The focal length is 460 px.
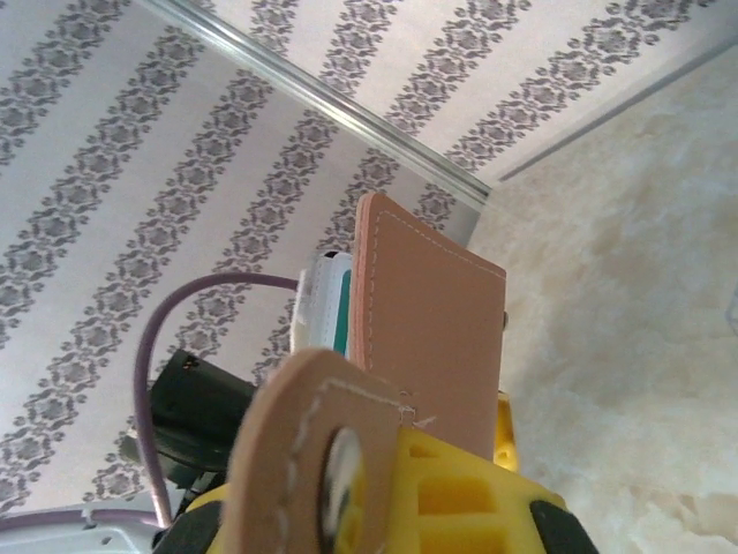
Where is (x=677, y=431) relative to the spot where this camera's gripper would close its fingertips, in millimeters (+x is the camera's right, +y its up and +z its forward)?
(207, -65, 209)

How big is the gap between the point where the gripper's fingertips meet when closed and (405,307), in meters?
0.033

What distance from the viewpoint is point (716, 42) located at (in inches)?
18.25

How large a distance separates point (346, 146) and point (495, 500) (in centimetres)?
83.8

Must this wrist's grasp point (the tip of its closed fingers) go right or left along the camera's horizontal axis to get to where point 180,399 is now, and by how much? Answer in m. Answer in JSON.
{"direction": "left", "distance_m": 0.109}

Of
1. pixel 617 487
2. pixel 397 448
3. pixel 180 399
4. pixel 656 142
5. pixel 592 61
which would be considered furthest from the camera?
pixel 592 61

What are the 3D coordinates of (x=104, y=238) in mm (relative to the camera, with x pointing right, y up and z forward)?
(-420, 69, 713)

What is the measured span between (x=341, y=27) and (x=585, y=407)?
0.619 metres

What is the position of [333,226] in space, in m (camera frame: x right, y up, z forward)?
(-0.064, 0.100, 0.823)

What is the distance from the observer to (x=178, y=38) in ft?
2.577

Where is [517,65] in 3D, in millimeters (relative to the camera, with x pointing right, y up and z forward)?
(200, 293, 608)

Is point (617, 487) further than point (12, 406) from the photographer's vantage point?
No

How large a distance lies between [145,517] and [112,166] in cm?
61.1

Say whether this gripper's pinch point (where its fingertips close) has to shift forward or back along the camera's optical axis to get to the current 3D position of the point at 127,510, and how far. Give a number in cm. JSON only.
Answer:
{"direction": "forward", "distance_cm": 21.6}

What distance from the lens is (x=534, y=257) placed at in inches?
23.09

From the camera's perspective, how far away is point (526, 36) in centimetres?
56.0

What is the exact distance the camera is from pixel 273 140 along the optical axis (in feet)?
2.663

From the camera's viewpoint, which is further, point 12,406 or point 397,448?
point 12,406

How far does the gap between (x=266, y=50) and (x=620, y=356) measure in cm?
74.8

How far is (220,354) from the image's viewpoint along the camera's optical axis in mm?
738

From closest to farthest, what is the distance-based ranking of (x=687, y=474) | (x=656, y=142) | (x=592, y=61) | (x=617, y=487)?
(x=687, y=474)
(x=617, y=487)
(x=656, y=142)
(x=592, y=61)

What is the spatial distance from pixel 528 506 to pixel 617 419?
1.128ft

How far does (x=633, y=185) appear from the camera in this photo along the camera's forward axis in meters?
0.472

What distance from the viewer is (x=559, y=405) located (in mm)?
416

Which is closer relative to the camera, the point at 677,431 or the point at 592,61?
the point at 677,431

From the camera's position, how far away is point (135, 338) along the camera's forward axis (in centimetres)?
70.9

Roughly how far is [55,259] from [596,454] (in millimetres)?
761
